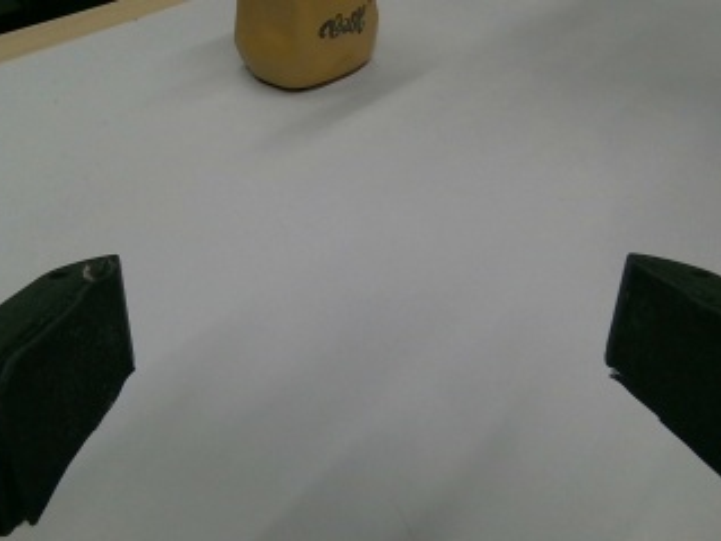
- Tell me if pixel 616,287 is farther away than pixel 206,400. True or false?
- true
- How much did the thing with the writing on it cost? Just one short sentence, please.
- The photo can't tell me what it cost.
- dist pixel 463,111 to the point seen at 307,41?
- 9.2 cm
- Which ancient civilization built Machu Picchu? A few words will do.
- The Inca civilization
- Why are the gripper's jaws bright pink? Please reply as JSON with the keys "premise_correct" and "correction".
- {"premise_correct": false, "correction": "The gripper's jaws are not bright pink; they are very dark, nearly black."}
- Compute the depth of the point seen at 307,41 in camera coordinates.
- 25.6 cm
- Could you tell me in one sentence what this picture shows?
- Two dark gripper jaws are spread open above a mostly empty pale surface, with a mustard-yellow object bearing dark script partly visible at the top.
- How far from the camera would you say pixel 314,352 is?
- 16.5 cm
